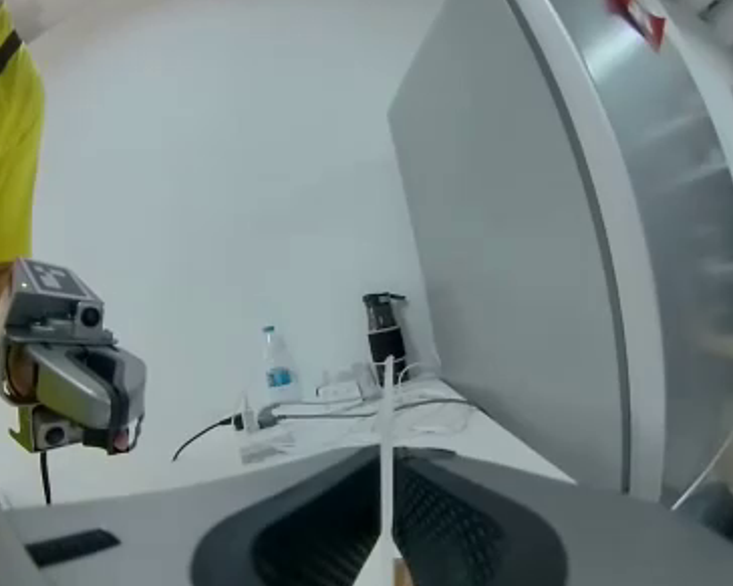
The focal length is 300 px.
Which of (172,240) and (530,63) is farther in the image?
(172,240)

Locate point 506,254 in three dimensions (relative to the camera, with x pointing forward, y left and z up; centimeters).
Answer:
(43.8, -21.4, 6.0)

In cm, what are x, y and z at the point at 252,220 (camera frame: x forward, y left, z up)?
(85.3, 33.2, 21.1)

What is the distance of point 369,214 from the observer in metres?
0.86

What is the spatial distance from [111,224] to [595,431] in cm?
132.3

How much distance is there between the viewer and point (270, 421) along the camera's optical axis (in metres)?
0.58

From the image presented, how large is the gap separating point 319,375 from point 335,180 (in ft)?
1.85

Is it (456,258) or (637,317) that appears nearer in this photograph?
(637,317)

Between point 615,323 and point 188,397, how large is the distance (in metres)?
1.00

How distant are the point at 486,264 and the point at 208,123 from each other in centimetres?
96.1

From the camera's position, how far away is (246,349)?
2.715 ft

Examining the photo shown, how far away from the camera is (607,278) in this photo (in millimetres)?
273

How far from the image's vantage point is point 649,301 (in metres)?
0.22

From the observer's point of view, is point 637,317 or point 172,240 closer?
point 637,317

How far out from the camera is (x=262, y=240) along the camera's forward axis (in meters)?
0.85

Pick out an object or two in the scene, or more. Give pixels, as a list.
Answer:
- card [387, 454]

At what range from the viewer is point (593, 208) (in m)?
0.28

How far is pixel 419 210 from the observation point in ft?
2.31
